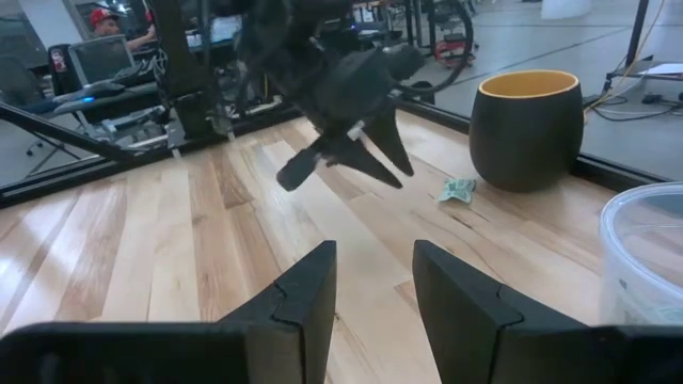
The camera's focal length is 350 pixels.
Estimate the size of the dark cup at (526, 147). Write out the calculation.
True size ≈ 12.9 cm
Endpoints: (526, 70), (526, 191)
Apparent size = 191 - 70 = 121 px
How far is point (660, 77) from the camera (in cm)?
236.5
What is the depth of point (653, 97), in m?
2.391
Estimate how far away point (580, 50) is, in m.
3.389
